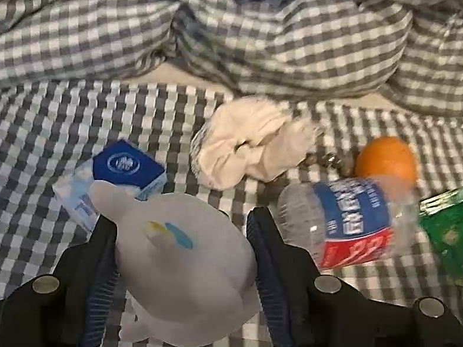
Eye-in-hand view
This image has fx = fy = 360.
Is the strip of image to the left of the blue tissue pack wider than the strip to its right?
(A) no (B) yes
A

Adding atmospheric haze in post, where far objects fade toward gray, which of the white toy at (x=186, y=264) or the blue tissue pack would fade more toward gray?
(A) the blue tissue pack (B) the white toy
A

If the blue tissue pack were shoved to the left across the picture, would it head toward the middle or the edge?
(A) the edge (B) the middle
A

